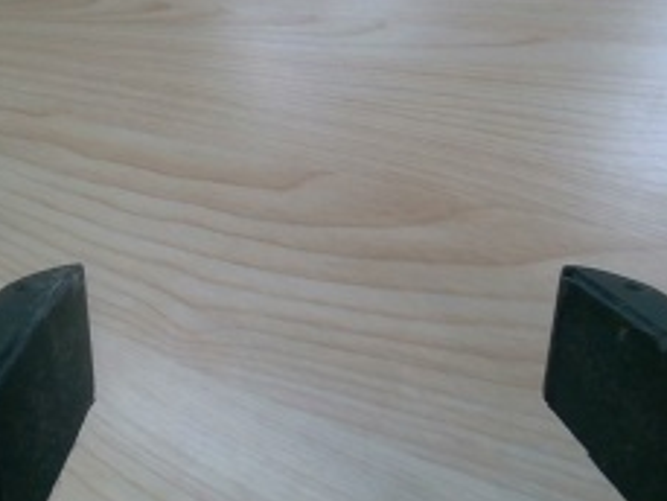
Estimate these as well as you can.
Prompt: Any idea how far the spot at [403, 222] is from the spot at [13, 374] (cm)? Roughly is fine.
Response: 15 cm

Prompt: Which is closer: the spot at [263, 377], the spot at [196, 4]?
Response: the spot at [263, 377]

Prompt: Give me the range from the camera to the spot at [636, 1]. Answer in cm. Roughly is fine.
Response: 27 cm

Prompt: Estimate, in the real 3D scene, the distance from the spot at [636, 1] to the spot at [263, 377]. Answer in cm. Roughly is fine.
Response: 22 cm

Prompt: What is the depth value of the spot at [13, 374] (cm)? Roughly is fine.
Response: 7 cm

